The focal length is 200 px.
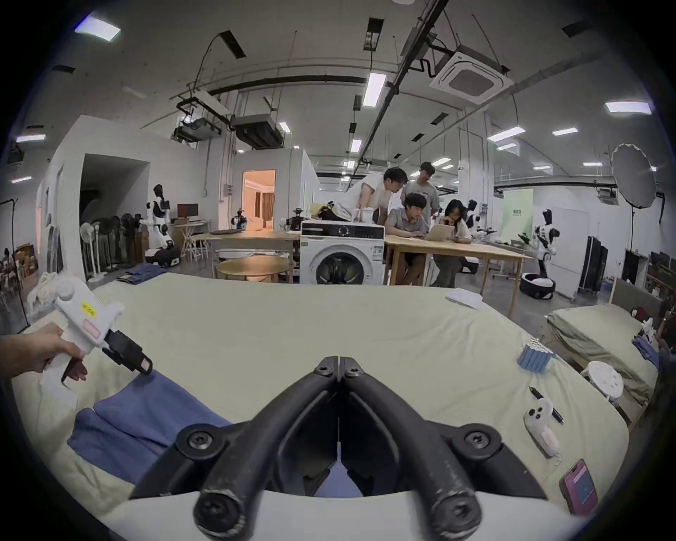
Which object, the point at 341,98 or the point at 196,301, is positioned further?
the point at 341,98

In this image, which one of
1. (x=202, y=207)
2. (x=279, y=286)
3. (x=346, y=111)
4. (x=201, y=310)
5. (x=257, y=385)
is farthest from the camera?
(x=346, y=111)

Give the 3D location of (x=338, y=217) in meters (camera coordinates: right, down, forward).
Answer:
(0.009, -0.541, 2.005)

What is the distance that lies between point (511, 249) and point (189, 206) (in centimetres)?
769.0

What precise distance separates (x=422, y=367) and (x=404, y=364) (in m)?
0.041

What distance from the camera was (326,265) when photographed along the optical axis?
4.640 feet

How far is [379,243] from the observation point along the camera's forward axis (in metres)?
1.353

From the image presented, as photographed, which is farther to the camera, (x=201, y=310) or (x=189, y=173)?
(x=189, y=173)

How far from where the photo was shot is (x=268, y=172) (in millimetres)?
5735

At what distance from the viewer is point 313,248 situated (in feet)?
4.408

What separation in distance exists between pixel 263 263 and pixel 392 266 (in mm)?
1167

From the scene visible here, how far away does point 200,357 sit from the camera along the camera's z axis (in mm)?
357

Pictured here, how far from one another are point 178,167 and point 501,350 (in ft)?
21.274

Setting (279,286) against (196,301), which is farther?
(279,286)

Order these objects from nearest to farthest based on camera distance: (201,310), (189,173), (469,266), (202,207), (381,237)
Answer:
(201,310) → (381,237) → (469,266) → (189,173) → (202,207)

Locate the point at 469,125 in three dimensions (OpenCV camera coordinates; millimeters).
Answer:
(4286, -4726, 4417)

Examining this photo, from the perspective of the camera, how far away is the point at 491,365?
0.367 m

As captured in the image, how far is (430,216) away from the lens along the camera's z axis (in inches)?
92.63

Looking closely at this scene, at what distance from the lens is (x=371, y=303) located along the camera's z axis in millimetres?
748

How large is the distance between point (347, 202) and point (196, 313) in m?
1.678

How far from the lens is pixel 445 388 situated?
1.053 ft

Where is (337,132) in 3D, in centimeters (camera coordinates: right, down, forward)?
(-3.8, -589.8, 728.8)

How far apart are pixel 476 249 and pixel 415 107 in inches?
262.66
